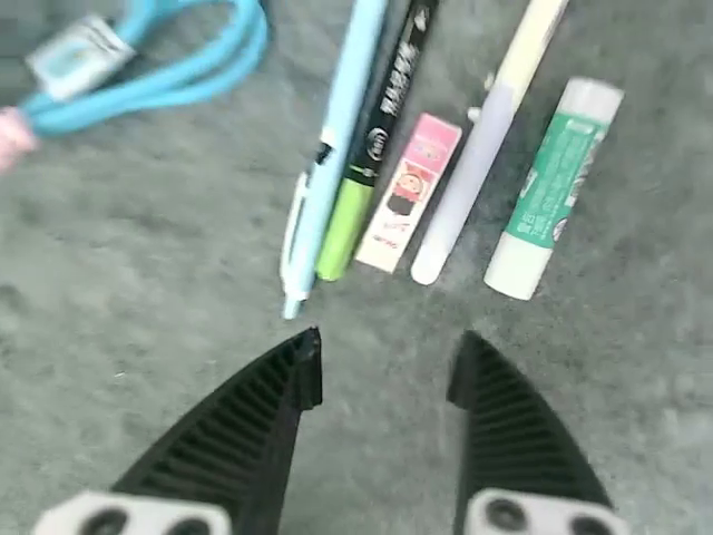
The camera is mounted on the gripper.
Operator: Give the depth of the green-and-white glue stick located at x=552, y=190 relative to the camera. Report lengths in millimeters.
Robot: 187
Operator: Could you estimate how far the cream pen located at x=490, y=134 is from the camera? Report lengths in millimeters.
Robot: 190
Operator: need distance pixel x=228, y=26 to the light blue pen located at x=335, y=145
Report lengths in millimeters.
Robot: 57
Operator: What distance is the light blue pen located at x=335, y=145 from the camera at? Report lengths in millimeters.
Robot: 193
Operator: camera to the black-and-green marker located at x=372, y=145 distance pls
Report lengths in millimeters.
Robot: 192
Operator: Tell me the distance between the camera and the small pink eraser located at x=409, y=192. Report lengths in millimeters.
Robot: 191
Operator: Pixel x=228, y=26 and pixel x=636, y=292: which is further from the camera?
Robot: pixel x=636, y=292
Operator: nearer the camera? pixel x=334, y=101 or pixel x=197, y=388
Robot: pixel x=334, y=101
